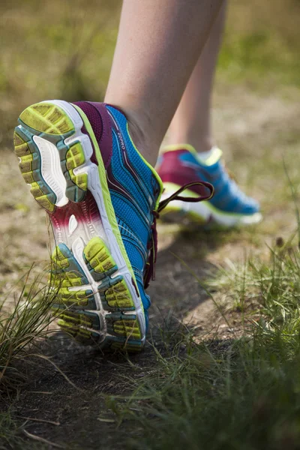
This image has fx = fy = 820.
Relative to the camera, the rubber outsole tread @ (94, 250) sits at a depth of 77.2 cm.
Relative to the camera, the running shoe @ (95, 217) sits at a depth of 77.9 cm.
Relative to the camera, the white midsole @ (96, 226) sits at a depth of 77.8 cm.
